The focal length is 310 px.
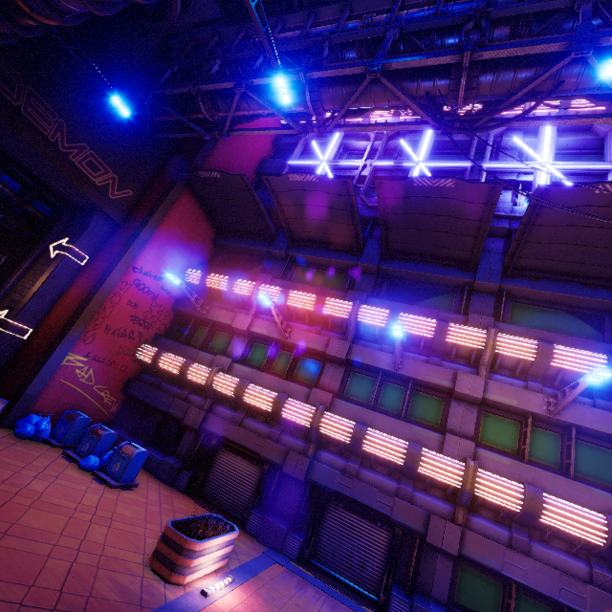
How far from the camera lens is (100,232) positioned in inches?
577

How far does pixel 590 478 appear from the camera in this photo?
9.44 m

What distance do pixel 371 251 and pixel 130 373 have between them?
13.3m

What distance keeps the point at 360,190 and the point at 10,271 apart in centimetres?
1920

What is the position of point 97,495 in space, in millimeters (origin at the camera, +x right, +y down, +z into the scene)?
(-6007, 5457, 8797)

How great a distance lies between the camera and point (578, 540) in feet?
27.5

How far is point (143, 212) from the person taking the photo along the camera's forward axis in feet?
49.6

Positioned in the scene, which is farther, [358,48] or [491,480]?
[358,48]

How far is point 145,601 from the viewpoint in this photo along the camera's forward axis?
219 inches

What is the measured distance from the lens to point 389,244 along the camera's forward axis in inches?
552

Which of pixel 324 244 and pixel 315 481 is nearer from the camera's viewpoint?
pixel 315 481

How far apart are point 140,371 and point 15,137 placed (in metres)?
10.8

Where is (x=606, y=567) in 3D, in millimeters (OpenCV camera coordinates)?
(8108, 7051, 8250)

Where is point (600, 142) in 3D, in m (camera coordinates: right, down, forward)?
(13.99, -7.80, 14.55)

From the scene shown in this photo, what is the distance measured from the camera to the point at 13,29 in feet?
28.2

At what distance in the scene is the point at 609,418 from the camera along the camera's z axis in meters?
9.44

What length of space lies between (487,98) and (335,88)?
4773 millimetres

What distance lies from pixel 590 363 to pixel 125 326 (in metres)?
18.3

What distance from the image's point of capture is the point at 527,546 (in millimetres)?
8734

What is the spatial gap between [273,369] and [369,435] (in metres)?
5.39

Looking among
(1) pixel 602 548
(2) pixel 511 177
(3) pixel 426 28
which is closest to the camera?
(1) pixel 602 548

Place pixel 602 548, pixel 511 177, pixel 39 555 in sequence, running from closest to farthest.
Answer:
pixel 39 555 → pixel 602 548 → pixel 511 177

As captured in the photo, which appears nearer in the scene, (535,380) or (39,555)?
(39,555)
